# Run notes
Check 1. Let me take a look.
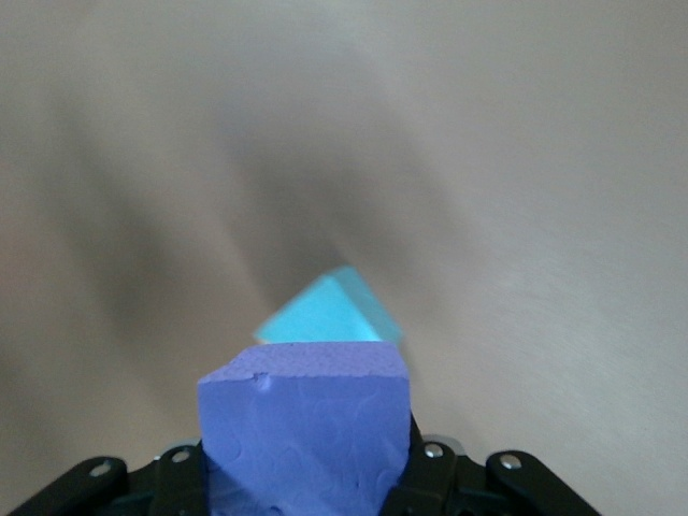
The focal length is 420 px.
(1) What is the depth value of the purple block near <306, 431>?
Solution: 10.6 cm.
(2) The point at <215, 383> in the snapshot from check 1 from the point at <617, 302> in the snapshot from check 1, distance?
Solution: 25.1 cm.
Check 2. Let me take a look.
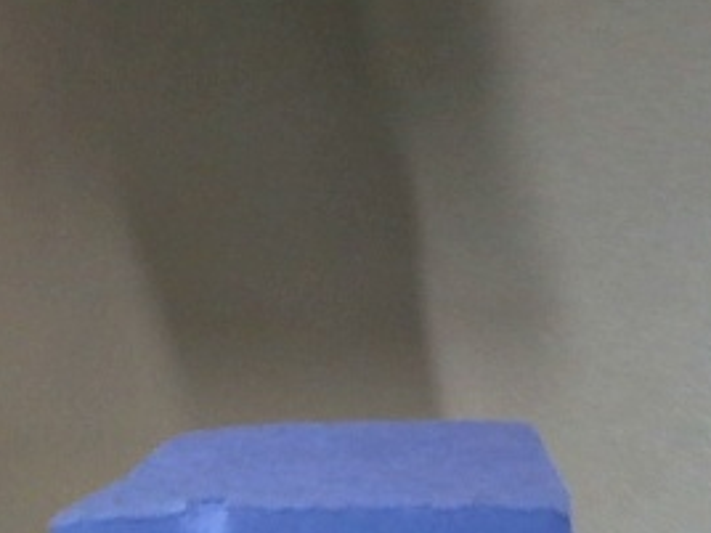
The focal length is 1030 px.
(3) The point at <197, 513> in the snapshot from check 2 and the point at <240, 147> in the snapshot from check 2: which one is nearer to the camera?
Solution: The point at <197, 513> in the snapshot from check 2.
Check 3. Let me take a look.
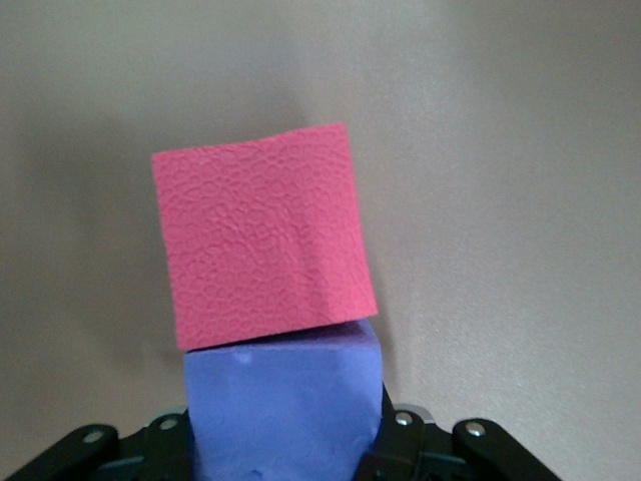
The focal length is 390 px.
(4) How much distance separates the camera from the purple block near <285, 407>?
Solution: 10.2 cm.
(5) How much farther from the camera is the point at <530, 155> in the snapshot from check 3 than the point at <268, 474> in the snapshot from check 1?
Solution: 6.3 cm.
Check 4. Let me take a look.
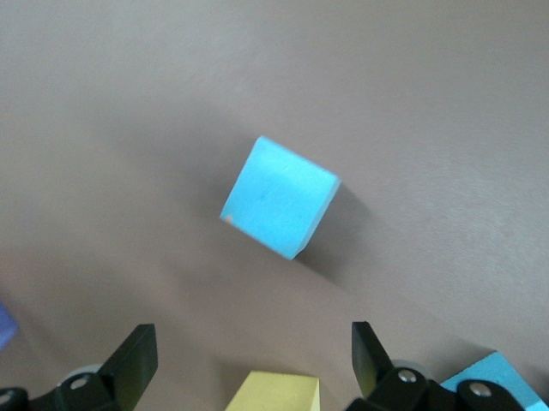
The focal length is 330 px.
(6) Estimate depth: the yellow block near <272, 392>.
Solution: 25.0 cm.
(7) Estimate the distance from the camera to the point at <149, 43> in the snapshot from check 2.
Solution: 25.6 cm.
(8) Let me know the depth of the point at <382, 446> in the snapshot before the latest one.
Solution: 9.8 cm.
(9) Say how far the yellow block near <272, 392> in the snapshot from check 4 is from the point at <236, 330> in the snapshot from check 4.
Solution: 5.9 cm.
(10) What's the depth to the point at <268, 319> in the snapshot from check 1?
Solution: 31.0 cm.
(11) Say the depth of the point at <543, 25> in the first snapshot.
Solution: 25.3 cm.
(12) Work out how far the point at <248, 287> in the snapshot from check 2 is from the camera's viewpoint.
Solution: 25.7 cm.
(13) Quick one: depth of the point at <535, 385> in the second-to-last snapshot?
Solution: 16.3 cm.
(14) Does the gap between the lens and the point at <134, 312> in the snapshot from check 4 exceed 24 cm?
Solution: Yes.
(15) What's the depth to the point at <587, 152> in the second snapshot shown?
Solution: 23.9 cm.
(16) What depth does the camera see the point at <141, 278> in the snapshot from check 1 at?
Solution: 33.3 cm.
